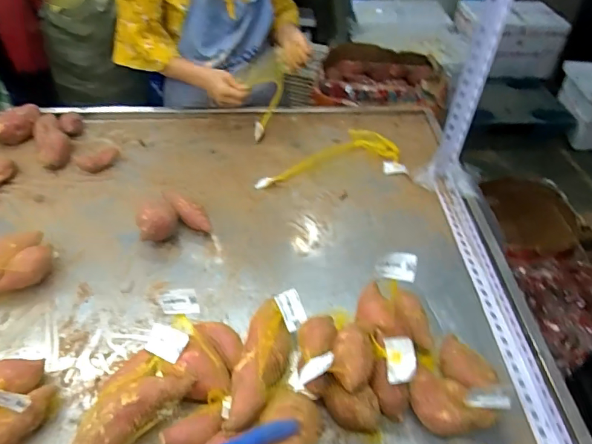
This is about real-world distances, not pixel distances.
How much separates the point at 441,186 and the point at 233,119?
1.741 ft

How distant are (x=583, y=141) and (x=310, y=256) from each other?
82.26 inches

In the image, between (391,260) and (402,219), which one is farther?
(402,219)

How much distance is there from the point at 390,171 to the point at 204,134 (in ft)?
1.505

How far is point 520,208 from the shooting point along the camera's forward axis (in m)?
1.601

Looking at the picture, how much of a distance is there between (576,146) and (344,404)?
2.290 metres

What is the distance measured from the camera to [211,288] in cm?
74.9

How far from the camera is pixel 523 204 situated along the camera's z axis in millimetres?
1591

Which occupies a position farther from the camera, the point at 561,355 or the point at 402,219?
the point at 561,355

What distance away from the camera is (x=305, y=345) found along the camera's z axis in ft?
1.902

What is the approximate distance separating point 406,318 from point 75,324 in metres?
0.520

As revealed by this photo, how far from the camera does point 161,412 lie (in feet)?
1.968

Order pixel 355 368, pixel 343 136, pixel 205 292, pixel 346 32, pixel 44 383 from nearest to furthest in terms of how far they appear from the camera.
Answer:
1. pixel 355 368
2. pixel 44 383
3. pixel 205 292
4. pixel 343 136
5. pixel 346 32

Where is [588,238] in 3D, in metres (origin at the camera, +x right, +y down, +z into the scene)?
(1.201, 0.067, 1.770)

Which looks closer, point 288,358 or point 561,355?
point 288,358

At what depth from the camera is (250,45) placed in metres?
1.044

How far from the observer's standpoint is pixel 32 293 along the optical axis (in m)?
0.747

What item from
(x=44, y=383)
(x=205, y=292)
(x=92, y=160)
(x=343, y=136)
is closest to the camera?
(x=44, y=383)

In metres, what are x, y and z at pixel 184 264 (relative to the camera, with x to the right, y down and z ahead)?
(-0.199, 0.076, 0.795)

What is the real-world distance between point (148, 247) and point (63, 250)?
0.526 ft

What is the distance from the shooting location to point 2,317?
2.353ft

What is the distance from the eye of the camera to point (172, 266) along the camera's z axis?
78.6cm

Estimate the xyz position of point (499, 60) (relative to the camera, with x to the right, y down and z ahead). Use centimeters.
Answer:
(118.3, -93.5, 256.0)
